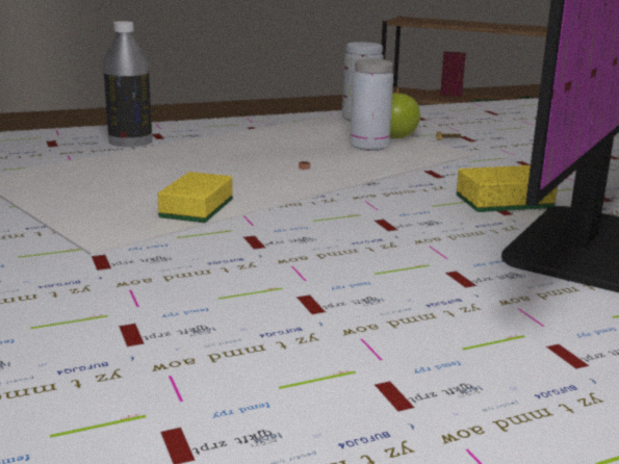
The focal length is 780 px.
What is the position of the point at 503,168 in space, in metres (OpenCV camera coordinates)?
(0.267, -0.088, 1.073)

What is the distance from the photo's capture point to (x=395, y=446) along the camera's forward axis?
0.550 m

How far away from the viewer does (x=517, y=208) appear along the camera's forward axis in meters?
1.026

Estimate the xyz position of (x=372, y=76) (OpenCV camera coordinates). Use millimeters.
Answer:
(100, -245, 1229)

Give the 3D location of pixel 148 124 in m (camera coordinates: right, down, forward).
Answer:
(-0.261, -0.175, 1.282)

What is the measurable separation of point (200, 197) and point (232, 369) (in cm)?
34.0

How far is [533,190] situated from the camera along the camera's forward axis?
60.8 cm

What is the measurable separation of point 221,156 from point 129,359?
610mm

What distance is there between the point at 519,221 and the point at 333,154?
36.6 cm

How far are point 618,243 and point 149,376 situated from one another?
560 mm

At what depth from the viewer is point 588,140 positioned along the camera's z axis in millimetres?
723

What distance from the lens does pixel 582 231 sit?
877 mm

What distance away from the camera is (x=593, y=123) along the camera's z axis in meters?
0.726

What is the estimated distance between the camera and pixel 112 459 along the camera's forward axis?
0.534 meters

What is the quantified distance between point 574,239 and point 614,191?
0.892ft

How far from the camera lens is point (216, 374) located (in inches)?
25.07

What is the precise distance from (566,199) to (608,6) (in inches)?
17.16

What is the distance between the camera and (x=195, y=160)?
1199 mm
